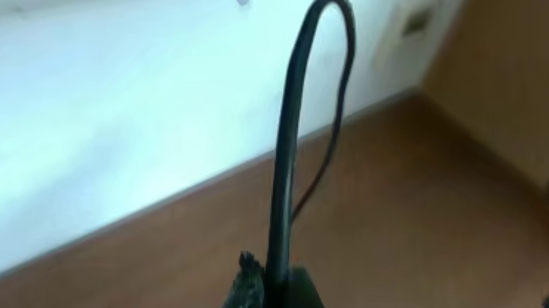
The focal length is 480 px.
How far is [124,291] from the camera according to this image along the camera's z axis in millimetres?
630

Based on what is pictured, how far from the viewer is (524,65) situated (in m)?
0.886

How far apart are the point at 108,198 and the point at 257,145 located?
265 millimetres

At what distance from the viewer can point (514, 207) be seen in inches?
35.18

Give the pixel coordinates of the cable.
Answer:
(297, 106)

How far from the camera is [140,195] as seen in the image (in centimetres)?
69.1

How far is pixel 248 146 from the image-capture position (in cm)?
79.6

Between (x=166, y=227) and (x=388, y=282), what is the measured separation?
1.111 ft

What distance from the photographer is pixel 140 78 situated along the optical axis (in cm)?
53.8

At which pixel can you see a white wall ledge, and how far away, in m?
(33, 106), 0.473 m

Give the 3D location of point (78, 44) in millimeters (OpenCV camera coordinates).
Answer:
(-188, -105, 457)

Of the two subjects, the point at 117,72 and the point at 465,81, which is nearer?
the point at 117,72

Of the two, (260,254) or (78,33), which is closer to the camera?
(78,33)

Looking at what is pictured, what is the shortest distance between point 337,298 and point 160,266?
0.820 feet

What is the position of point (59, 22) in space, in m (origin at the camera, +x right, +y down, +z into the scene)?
(-0.194, -0.119, 0.427)

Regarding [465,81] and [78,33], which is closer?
[78,33]

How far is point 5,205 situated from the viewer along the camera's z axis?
539 mm

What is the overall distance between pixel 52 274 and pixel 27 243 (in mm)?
52

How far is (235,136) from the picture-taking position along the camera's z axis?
0.750 m
